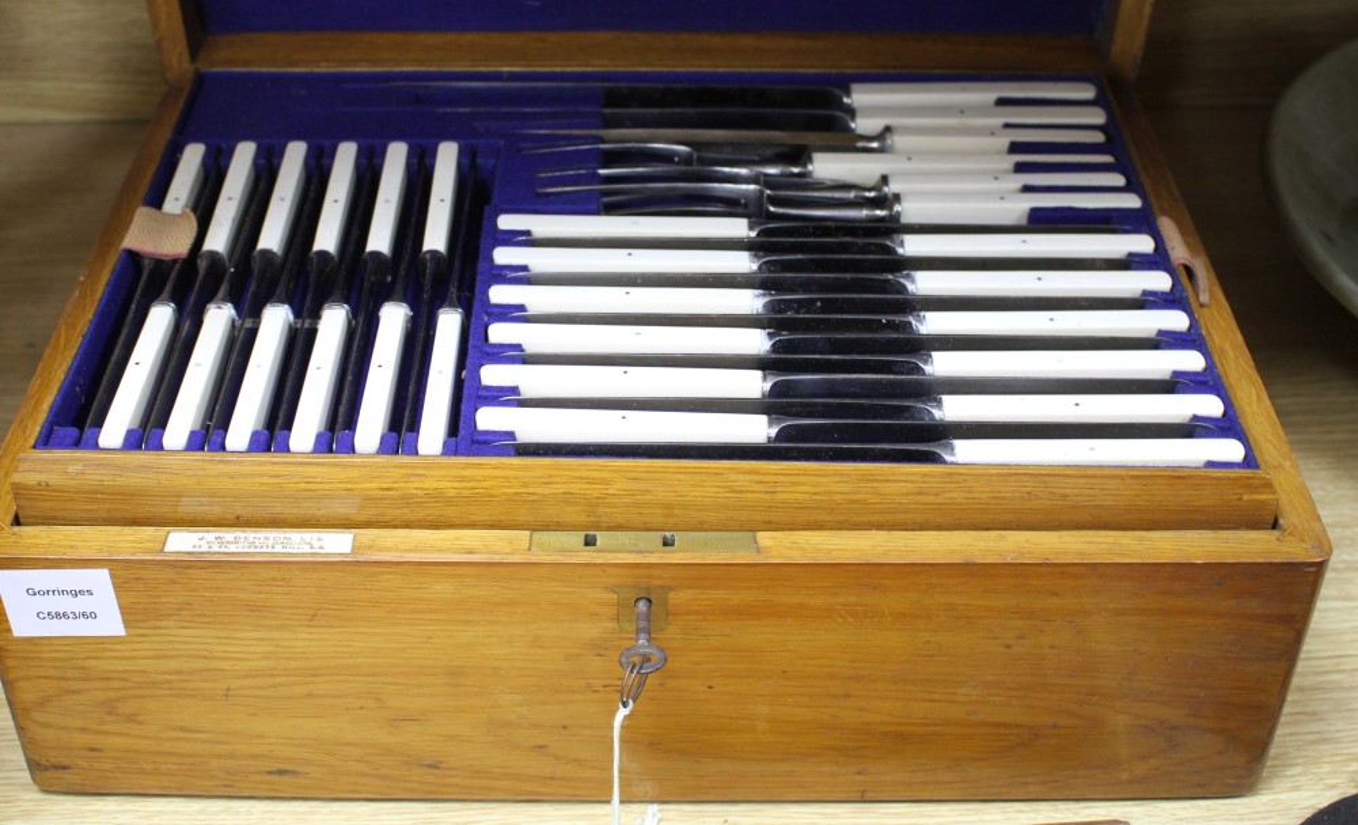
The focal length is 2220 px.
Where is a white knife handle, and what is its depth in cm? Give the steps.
Location: (930, 163)
Edges: (811, 166), (1112, 158)
Size in the image = √((1112 − 811)² + (166 − 158)²) = 301 px
Physical size ≈ 12.7 cm
Distance from the camera = focal length × physical size ÷ size in the image = 2220 × 12.7 ÷ 301 = 93.7 cm
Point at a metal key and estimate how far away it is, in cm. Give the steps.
Location: (640, 657)
Edges: (630, 706), (649, 600)
Size in the image = √((649 − 630)² + (706 − 600)²) = 108 px
Physical size ≈ 3.8 cm
Distance from the camera = focal length × physical size ÷ size in the image = 2220 × 3.8 ÷ 108 = 78.1 cm
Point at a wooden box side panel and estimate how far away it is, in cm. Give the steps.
Location: (632, 498)
Edges: (14, 488), (1269, 498)
Size in the image = √((1269 − 14)² + (498 − 488)²) = 1255 px
Physical size ≈ 43.9 cm
Distance from the camera = focal length × physical size ÷ size in the image = 2220 × 43.9 ÷ 1255 = 77.7 cm
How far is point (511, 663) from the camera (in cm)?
78.7
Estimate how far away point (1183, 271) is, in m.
0.880
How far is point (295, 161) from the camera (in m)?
0.928
